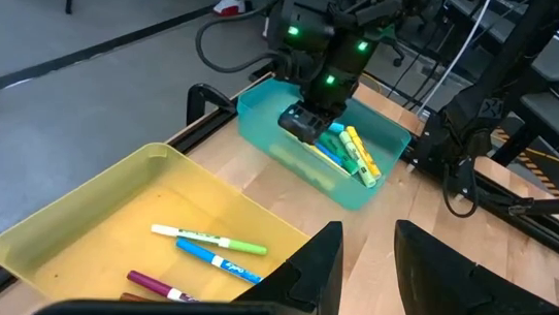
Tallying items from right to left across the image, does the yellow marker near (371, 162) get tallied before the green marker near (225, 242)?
Yes
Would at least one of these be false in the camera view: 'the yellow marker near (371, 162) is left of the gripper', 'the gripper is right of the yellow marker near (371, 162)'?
Yes
